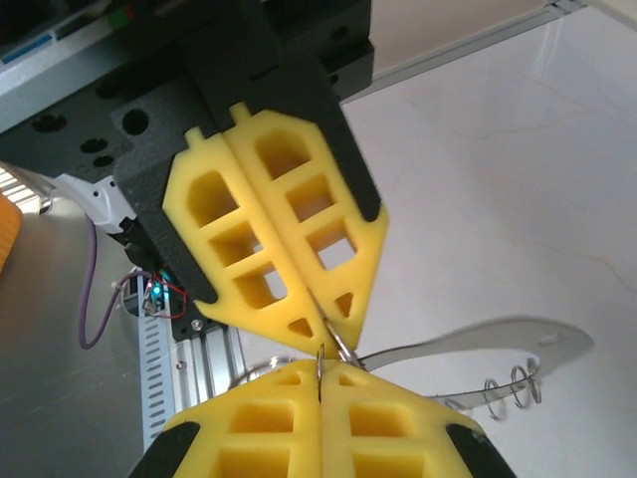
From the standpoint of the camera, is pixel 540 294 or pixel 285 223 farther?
pixel 540 294

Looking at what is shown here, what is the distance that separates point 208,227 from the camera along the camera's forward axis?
88 millimetres

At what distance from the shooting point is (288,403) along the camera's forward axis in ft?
0.233

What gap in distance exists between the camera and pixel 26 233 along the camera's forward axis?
0.660 meters

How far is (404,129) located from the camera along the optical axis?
595 millimetres

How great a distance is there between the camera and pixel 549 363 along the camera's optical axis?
0.379 metres

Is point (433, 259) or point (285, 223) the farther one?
point (433, 259)

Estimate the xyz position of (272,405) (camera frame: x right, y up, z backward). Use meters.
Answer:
(-0.008, -0.031, -0.071)

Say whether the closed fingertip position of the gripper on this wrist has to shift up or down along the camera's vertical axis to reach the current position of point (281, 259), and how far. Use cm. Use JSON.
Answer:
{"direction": "up", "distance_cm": 2.9}

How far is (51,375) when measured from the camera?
19.63 inches

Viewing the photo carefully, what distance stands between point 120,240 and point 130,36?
37.6 cm

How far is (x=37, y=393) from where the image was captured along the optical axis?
48.9 cm

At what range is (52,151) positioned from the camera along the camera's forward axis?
0.313 ft

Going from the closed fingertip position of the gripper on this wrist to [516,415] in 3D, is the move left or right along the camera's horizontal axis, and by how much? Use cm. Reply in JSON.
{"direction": "right", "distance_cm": 18.5}

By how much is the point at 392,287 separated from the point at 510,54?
1.507 feet

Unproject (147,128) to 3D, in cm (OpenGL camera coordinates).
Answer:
(-3.7, 2.4, -8.6)

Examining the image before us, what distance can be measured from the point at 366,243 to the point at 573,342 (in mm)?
395

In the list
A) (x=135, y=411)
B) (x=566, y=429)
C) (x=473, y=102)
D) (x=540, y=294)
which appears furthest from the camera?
(x=473, y=102)

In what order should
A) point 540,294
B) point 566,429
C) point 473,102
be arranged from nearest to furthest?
point 566,429 → point 540,294 → point 473,102

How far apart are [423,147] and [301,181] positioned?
518 mm

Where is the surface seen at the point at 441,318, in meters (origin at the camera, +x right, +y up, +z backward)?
(0.137, -0.087, -0.428)

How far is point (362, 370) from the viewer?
0.273 ft

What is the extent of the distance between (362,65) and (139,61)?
2.83 inches

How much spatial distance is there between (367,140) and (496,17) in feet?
1.340

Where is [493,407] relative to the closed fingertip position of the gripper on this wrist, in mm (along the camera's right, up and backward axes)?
(167, -127, -276)

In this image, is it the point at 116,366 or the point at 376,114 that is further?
the point at 376,114

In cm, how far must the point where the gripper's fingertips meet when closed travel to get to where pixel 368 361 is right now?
34.6
